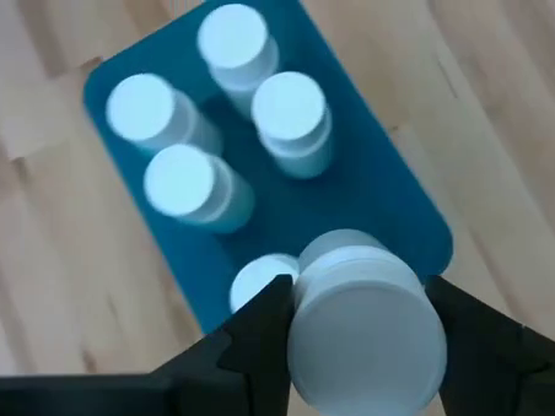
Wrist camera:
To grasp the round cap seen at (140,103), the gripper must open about 35 millimeters.
